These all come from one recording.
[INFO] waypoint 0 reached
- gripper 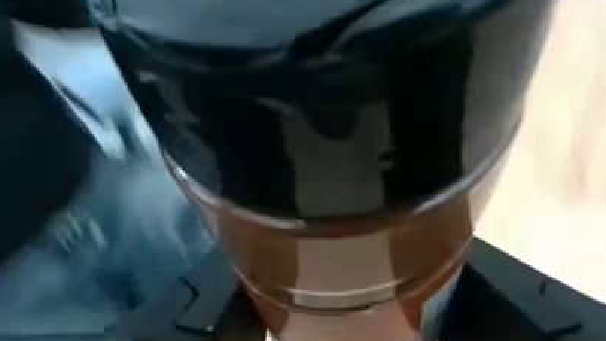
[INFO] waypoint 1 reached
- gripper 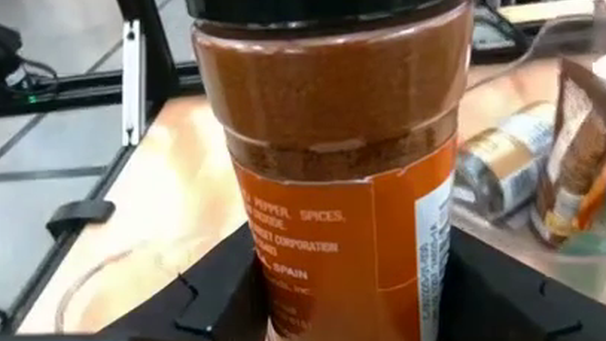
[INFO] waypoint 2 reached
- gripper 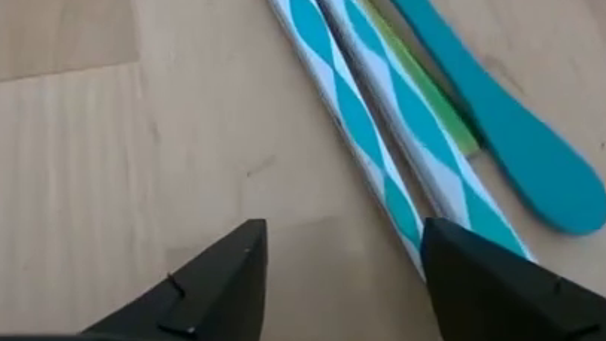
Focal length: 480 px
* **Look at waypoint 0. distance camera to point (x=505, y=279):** 2.9 inches
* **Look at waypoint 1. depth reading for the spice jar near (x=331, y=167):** 2.5 inches
